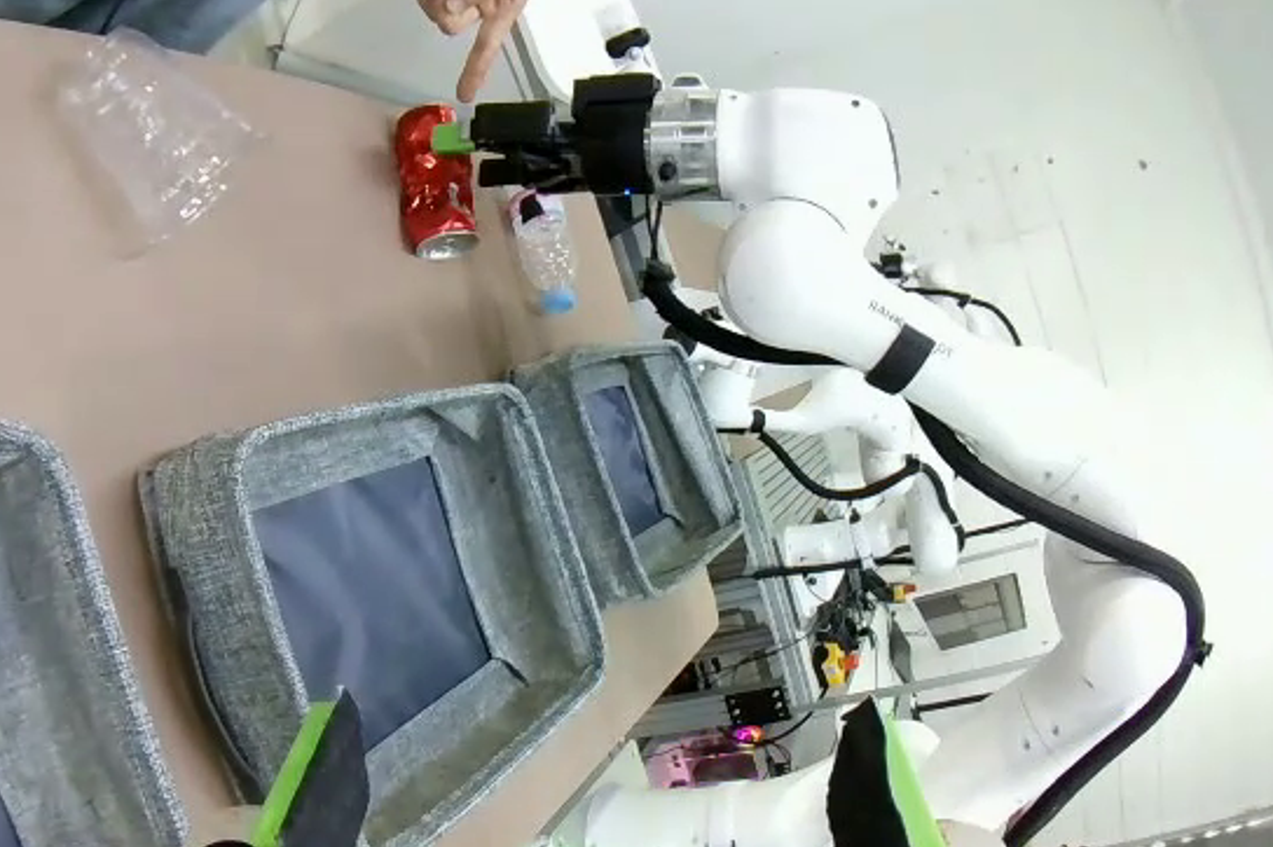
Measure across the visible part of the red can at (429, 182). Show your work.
True size: about 5.4 cm
Edges: (403, 184), (471, 179)
Size in the image = sqrt((471 - 403)^2 + (184 - 179)^2) = 68 px
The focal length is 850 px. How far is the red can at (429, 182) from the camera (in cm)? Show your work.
Distance = focal length * true size / size in the image = 850 * 5.4 / 68 = 67.5 cm
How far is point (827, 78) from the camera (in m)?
3.13
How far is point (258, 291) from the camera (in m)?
0.49
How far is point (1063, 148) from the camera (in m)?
2.81
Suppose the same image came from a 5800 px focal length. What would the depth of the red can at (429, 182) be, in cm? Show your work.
Distance = focal length * true size / size in the image = 5800 * 5.4 / 68 = 460.6 cm
